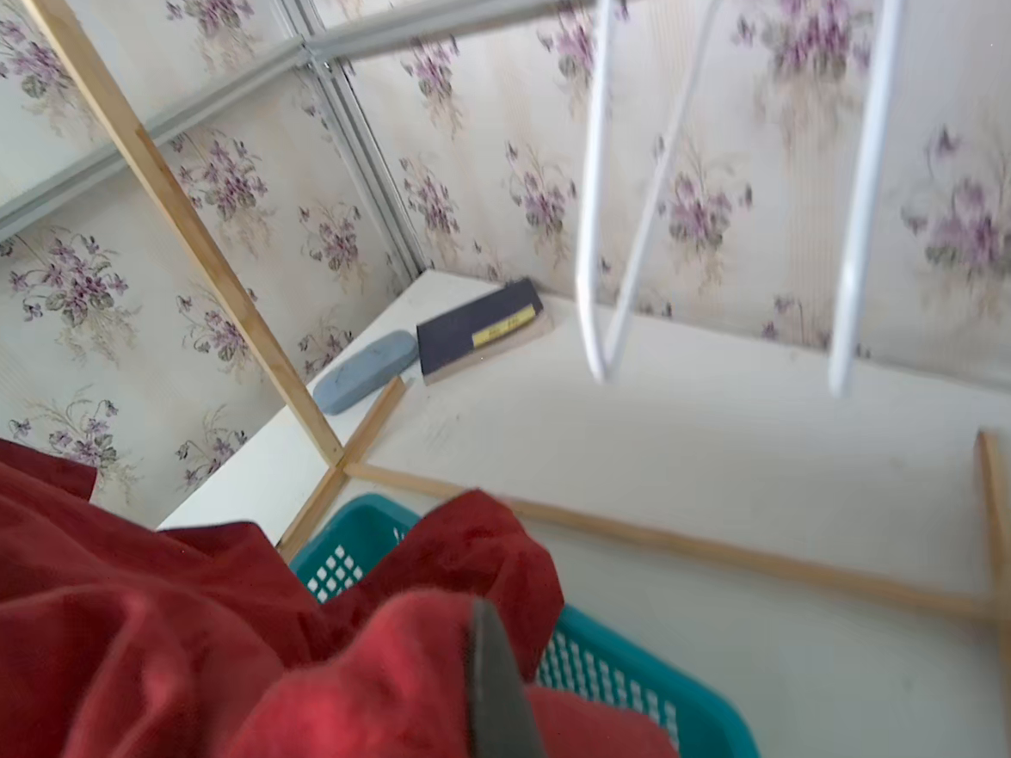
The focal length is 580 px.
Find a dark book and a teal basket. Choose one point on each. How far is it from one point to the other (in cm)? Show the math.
Dark book: at (479, 328), depth ≈ 80.9 cm
Teal basket: at (594, 665), depth ≈ 36.4 cm
Offset across the image ≈ 18.9 cm
Depth offset = 80.9 - 36.4 = 44.5 cm
Total distance = √(offset across the image² + depth offset²) = √(18.9² + 44.5²) = 48.3 cm
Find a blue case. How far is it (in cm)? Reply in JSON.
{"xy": [382, 360], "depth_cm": 81.7}
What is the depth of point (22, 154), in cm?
66.7
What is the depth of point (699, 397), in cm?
59.9
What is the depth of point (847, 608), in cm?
41.1
